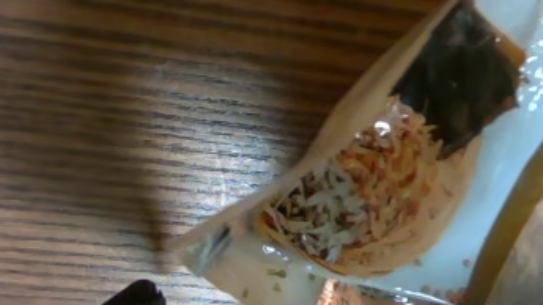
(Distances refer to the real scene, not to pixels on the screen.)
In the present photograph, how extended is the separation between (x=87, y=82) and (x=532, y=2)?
69 mm

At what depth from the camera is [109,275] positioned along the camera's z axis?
4.31 inches

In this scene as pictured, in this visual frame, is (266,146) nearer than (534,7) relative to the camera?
No

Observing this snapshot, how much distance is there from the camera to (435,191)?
0.07 metres

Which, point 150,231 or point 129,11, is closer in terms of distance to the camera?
point 129,11

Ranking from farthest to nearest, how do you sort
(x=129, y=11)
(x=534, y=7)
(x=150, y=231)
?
(x=150, y=231) > (x=129, y=11) > (x=534, y=7)

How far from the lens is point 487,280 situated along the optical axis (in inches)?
2.67

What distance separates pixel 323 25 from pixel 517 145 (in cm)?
3.5

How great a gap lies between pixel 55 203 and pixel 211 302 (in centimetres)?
3.8

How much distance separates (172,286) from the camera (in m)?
0.11

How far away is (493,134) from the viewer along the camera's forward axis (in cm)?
6.2

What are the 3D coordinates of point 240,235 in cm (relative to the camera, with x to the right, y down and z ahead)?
(-0.5, 1.3, 8.3)

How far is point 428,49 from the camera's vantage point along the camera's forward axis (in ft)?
0.21

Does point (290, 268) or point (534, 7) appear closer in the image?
point (534, 7)

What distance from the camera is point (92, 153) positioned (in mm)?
94

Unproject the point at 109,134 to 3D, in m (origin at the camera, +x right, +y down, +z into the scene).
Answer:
(-0.028, -0.003, 0.092)

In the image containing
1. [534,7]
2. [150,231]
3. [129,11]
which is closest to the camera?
[534,7]

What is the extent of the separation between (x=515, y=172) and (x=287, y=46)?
0.04 meters

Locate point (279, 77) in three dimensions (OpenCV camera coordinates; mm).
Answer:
(2, -13, 85)

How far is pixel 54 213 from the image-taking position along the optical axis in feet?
0.33

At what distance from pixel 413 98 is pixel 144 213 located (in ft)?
0.19

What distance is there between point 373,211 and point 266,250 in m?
0.02

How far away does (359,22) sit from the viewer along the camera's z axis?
8.0 centimetres
